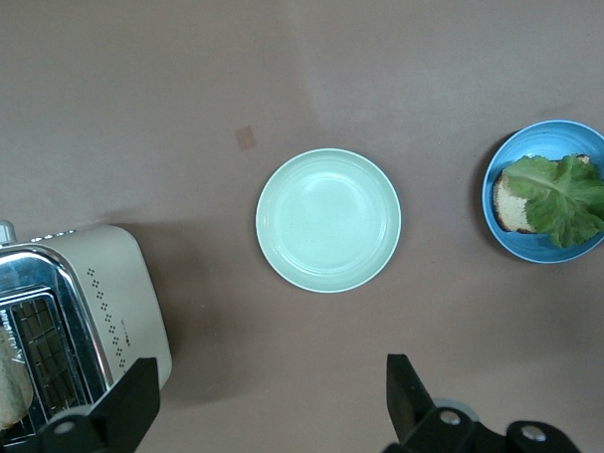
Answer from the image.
Drag the toaster horizontally toward the nearest side edge of the frame. Which of its sides is at the back, left or right?
a. right b. left
-> a.
Suppose a fan blew on the toaster from the side that faces away from the centre of the picture. Which way would it get pushed, right or left?
a. right b. left
-> a.
